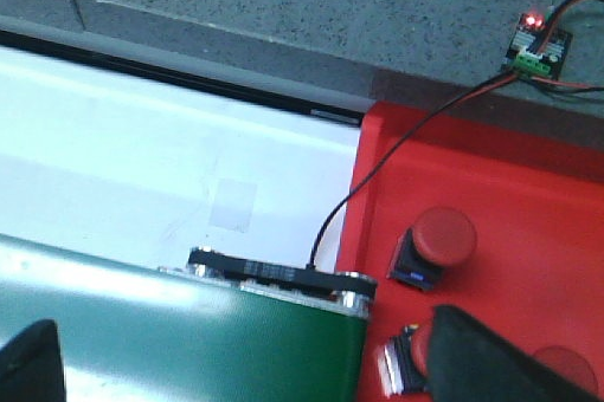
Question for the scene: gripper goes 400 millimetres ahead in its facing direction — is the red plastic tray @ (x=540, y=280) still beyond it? no
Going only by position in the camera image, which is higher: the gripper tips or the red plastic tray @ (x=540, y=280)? In the camera image, the red plastic tray @ (x=540, y=280) appears higher than the gripper tips.
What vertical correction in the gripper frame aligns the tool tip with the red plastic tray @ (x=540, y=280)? The gripper should go 131 millimetres down.
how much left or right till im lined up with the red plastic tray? Looks like 210 millimetres right.
